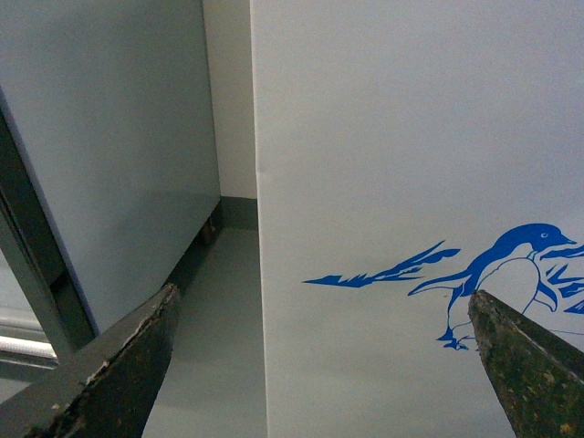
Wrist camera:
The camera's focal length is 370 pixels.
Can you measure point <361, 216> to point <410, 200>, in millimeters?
I get 34 millimeters.
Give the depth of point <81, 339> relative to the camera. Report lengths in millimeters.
504 millimeters, roughly.
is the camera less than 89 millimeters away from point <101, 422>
Yes
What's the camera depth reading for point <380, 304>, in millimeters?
Somewhere near 291 millimeters.
